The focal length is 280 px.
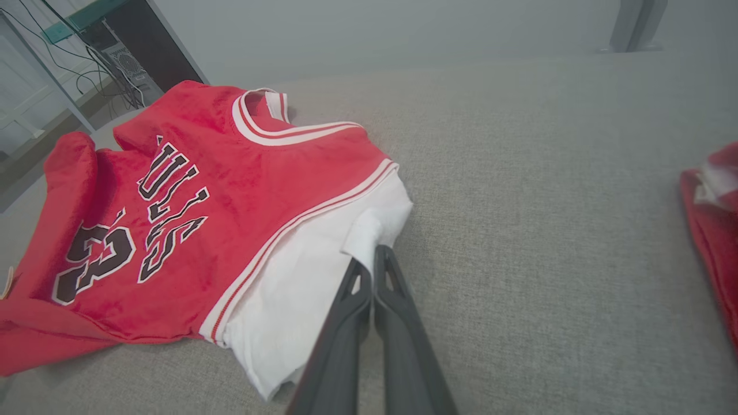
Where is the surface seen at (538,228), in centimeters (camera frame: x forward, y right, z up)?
(15.9, 9.5, -1.2)

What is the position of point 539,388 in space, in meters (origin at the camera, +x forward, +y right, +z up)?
(0.116, 0.071, -0.075)

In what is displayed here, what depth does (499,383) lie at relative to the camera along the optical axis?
120 mm

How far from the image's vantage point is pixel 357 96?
0.315m

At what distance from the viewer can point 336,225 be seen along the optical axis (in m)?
0.167

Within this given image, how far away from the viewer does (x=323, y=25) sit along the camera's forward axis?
22.93 inches

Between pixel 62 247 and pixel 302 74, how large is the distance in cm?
58.4

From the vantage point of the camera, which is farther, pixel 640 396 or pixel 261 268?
pixel 261 268

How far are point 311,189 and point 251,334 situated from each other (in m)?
0.099

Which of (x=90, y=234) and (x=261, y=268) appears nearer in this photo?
(x=261, y=268)

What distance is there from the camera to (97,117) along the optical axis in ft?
4.391

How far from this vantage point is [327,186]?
0.650ft

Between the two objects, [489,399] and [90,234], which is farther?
[90,234]

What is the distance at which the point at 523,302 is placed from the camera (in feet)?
0.449

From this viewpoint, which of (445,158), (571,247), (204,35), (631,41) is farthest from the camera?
(204,35)

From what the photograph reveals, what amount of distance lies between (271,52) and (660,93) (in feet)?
2.269

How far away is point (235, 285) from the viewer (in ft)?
0.529

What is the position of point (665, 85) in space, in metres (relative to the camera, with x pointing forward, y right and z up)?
(0.210, 0.230, 0.094)

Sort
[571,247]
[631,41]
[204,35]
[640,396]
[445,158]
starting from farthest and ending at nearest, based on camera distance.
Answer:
[204,35] > [631,41] > [445,158] > [571,247] > [640,396]

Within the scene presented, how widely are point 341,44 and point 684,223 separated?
0.626 meters

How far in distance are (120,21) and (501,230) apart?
1344 mm

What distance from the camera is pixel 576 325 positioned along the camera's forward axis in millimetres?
126

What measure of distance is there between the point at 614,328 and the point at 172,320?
0.780ft
